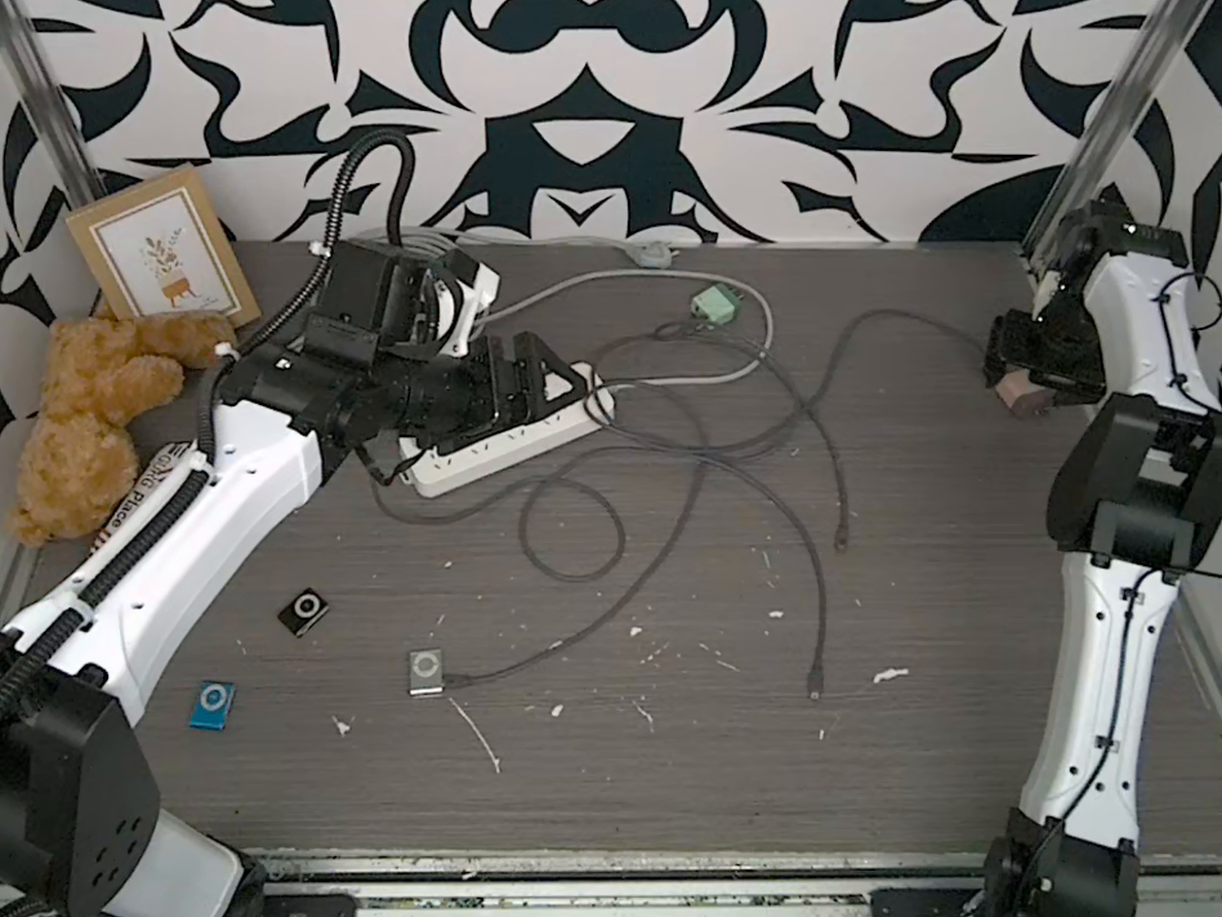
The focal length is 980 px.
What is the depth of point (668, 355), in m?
1.121
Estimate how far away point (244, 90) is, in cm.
108.9
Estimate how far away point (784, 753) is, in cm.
85.2
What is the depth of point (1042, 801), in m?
0.681
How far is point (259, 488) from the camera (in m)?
0.522
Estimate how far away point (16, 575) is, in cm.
100.1
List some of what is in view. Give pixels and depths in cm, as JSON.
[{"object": "dark usb cable yellow charger", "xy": [712, 455], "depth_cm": 103.0}, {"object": "framed plant picture", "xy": [157, 248], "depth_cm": 107.0}, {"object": "blue mp3 player", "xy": [213, 702], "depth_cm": 86.7}, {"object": "tan teddy bear", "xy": [103, 374], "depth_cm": 98.8}, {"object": "black mp3 player", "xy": [306, 609], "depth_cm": 91.8}]
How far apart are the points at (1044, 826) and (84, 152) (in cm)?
113.8
